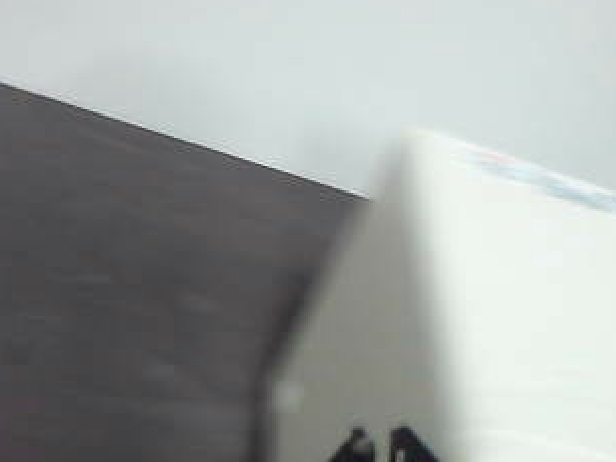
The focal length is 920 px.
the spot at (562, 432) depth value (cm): 28
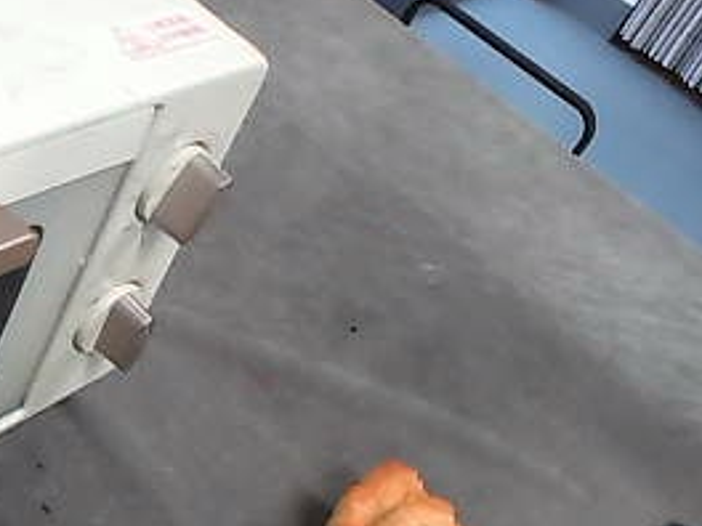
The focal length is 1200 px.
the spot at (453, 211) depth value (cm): 86
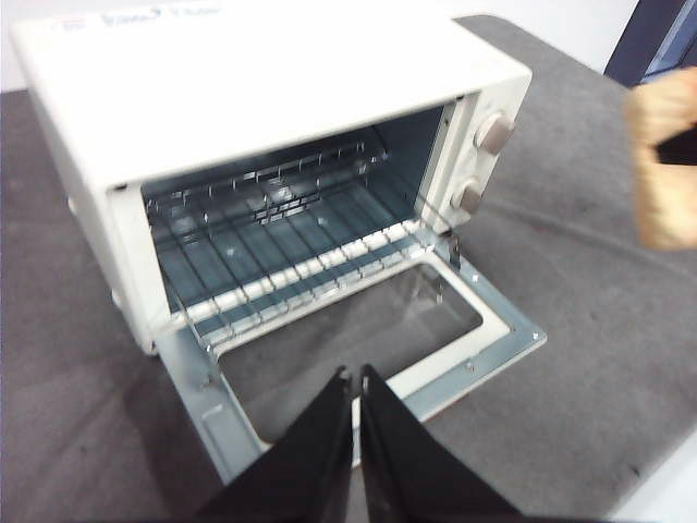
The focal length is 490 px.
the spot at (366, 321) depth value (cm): 47
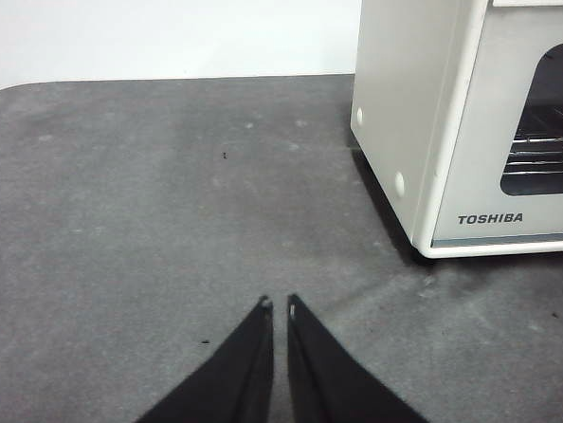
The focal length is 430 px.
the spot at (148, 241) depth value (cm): 33
